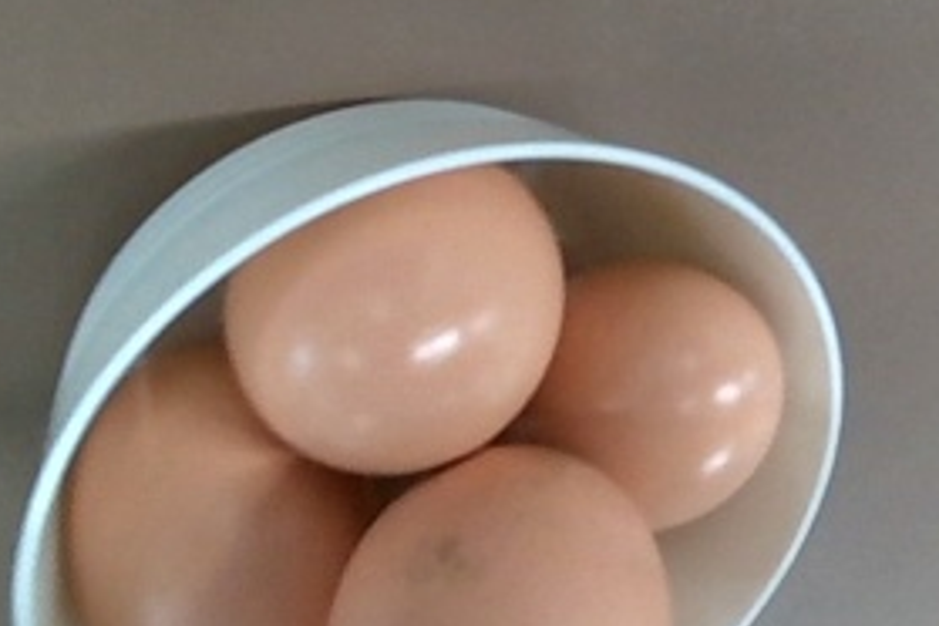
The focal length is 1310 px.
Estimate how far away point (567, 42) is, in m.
0.20
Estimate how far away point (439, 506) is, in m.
0.16
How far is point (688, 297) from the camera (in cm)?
18.6
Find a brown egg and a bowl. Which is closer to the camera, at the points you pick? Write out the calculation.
Brown egg: at (388, 328), depth ≈ 15.2 cm
Bowl: at (620, 203), depth ≈ 19.1 cm
Compare the depths: 15.2 < 19.1
Closer: brown egg
